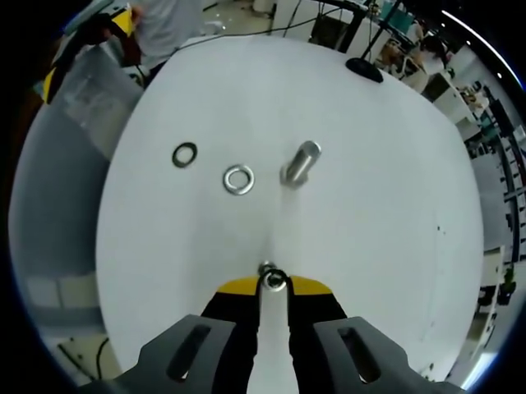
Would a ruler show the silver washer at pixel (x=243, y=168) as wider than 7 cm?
nope

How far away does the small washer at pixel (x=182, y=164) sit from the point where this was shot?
approx. 18.7 cm

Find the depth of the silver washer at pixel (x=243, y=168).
approx. 19.4 cm

